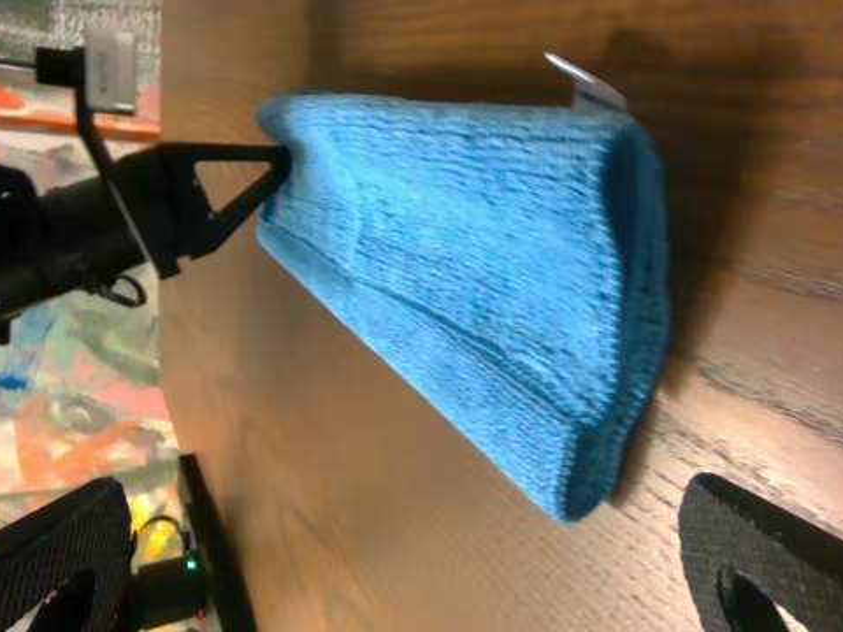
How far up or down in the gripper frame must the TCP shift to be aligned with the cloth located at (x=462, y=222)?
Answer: Up: 0.022 m
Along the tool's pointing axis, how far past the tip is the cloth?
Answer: 0.108 m
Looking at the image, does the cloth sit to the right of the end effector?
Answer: Yes
